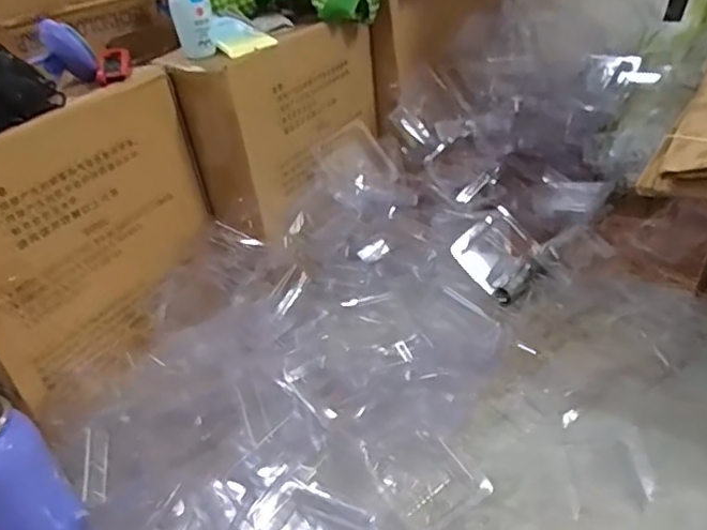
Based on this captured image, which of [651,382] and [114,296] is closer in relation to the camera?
[651,382]

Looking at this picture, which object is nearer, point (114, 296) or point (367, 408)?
point (367, 408)

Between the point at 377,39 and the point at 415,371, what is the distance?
47.9cm

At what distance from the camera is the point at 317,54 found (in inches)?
30.55

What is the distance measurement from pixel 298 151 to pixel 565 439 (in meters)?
0.450

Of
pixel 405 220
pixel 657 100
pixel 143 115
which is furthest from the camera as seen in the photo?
pixel 657 100

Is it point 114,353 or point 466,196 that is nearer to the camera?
point 114,353

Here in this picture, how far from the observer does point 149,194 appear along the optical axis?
0.665 metres

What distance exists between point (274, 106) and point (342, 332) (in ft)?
0.871

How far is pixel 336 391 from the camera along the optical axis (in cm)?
60.1

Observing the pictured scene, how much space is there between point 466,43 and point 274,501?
67.5cm

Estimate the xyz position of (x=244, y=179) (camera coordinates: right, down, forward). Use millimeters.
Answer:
(-115, -88, 692)

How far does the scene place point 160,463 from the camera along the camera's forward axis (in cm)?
52.0

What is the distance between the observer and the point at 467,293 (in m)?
0.700

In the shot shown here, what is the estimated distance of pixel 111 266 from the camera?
0.645 m

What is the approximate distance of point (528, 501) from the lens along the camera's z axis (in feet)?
1.560

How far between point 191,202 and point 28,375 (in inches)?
9.51

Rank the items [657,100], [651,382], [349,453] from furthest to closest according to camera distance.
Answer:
[657,100] > [651,382] > [349,453]

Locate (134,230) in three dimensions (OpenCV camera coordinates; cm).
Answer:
(-22.2, -3.2, 65.9)

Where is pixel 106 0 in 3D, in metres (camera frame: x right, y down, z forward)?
(-0.309, -0.327, 0.849)

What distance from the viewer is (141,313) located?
67.7 centimetres

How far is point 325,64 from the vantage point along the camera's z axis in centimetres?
79.4

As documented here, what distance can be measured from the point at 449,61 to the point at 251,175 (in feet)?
1.195
